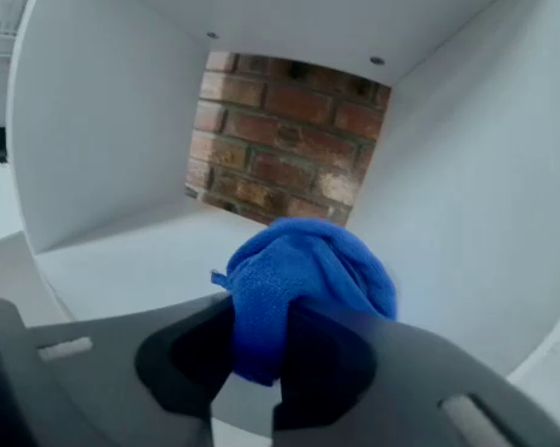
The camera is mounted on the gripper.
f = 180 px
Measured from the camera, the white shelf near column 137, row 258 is one hundred thirty-six millimetres away.
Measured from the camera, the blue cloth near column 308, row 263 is ninety-six millimetres away.
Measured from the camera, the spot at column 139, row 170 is one hundred seventy-five millimetres away.
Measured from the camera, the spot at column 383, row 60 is one hundred twenty-four millimetres away.
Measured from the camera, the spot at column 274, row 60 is two hundred forty-three millimetres away.
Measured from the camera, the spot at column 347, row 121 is two hundred sixty-seven millimetres away.
